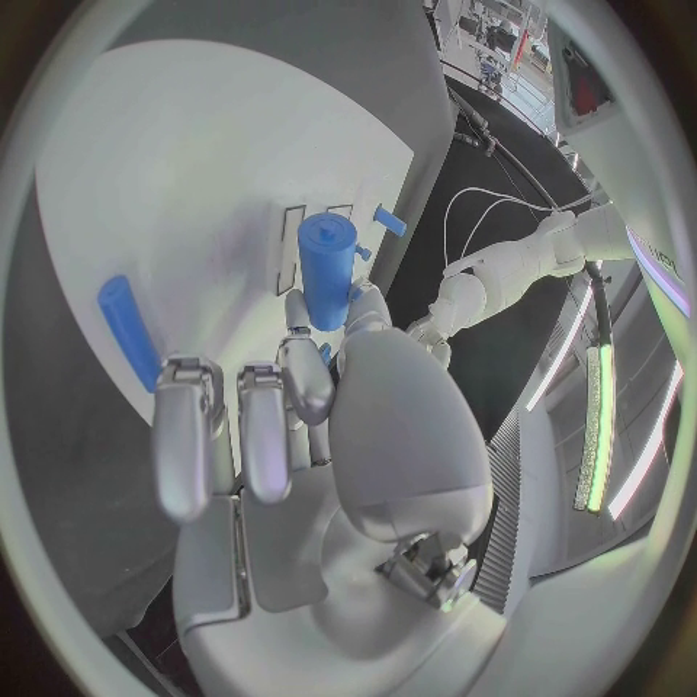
### Checking: how far is the surface at column 244, row 330 from my camera right now, in inches? No need to be exact. Don't use digits.
six inches

### What depth does the camera see the surface at column 279, row 250 at, in inches? No need to be exact. Don't use digits.
five inches

### Depth reading at the surface at column 292, row 134, in inches? No need to be exact. Don't use digits.
three inches

